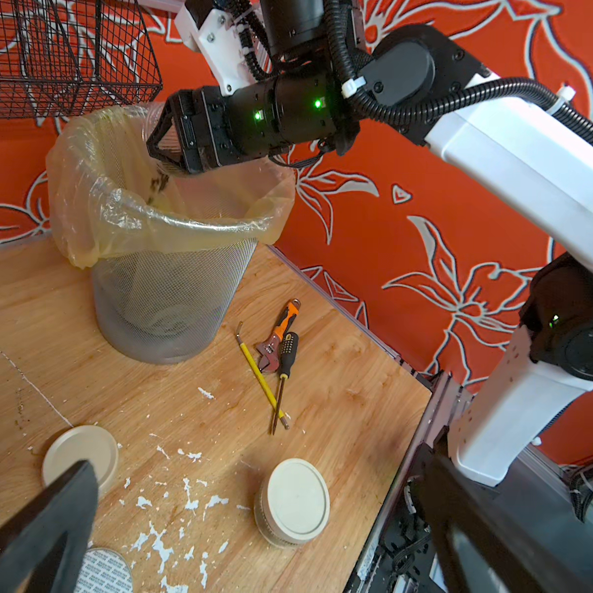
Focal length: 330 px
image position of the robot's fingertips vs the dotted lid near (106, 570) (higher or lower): higher
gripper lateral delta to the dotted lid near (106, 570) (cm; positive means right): -15.8
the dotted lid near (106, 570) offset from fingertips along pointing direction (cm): 12.3
